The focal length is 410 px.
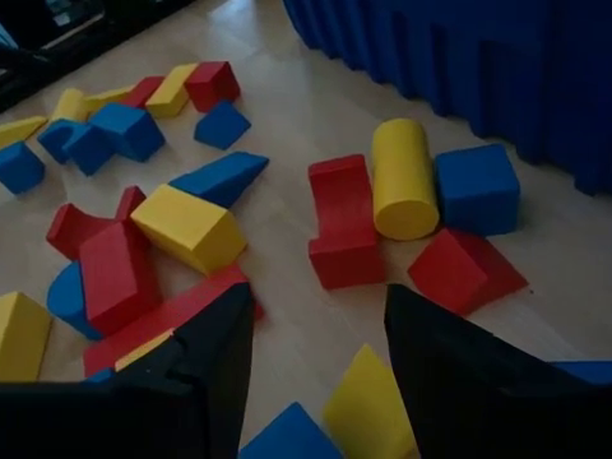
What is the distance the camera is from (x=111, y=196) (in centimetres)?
30.7

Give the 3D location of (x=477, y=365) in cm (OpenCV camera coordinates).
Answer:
(2.7, 2.1, 6.6)

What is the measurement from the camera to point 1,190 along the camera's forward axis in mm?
364

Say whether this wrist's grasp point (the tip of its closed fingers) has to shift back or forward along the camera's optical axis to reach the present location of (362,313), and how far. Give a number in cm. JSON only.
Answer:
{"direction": "forward", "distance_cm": 8.2}

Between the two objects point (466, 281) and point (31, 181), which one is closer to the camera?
point (466, 281)

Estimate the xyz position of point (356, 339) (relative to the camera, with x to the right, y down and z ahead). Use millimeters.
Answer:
(22, 49, 184)

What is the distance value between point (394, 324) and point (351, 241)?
93 mm

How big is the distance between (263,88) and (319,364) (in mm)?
247

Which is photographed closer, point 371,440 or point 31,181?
point 371,440

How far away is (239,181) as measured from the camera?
0.864 feet

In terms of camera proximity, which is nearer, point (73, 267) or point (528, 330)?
point (528, 330)

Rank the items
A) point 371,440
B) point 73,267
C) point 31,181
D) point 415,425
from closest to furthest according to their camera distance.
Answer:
point 415,425
point 371,440
point 73,267
point 31,181

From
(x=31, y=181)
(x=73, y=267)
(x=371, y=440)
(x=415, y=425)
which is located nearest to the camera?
(x=415, y=425)

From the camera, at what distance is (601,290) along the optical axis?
17.1cm

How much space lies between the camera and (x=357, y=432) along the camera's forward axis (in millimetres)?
149

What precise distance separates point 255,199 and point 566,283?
167mm

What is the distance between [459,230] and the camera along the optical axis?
0.618 feet

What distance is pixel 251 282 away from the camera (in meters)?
0.219

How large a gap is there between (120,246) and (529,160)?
0.724 feet

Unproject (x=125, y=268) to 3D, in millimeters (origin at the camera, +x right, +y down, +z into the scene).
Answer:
(-95, 20, 210)

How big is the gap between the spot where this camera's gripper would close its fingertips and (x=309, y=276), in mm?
103

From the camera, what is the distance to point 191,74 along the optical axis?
33.4 centimetres

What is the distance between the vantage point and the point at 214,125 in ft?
1.001

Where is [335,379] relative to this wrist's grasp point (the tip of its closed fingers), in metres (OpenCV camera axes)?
(0.010, 0.044, 0.065)

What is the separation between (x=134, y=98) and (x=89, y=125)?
0.063m

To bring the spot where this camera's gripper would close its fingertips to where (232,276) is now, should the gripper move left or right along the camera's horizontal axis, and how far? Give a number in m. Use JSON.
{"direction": "left", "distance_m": 0.039}

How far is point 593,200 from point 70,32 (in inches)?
25.03
